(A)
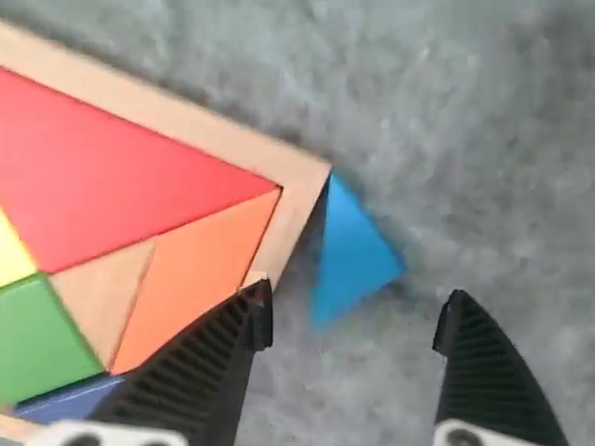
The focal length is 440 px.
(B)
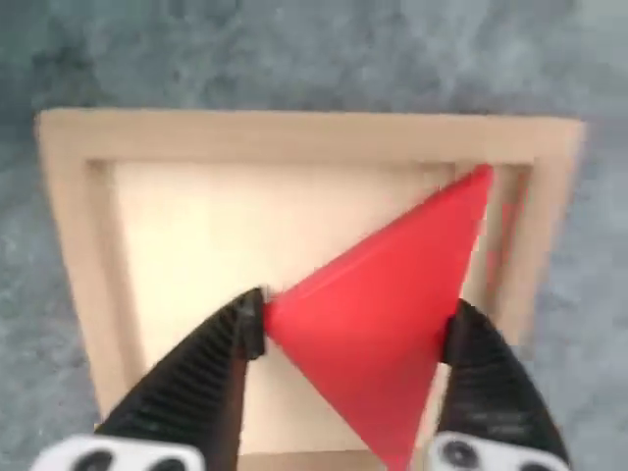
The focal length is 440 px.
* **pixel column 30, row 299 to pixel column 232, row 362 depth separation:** 27 mm.
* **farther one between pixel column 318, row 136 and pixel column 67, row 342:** Pixel column 67, row 342.
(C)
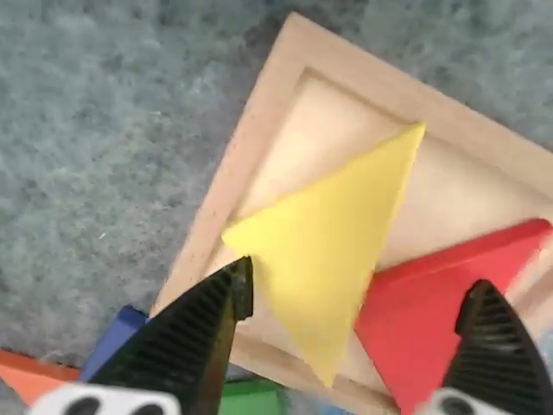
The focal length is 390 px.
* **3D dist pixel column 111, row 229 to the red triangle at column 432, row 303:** 118 mm.
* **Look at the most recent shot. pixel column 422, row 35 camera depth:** 108 mm.
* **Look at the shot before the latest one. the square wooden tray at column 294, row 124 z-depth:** 105 mm.
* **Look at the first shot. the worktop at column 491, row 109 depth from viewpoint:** 127 mm.
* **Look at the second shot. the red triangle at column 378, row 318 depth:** 125 mm.
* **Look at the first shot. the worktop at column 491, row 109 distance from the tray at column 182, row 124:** 87 mm.
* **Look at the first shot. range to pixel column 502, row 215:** 138 mm.
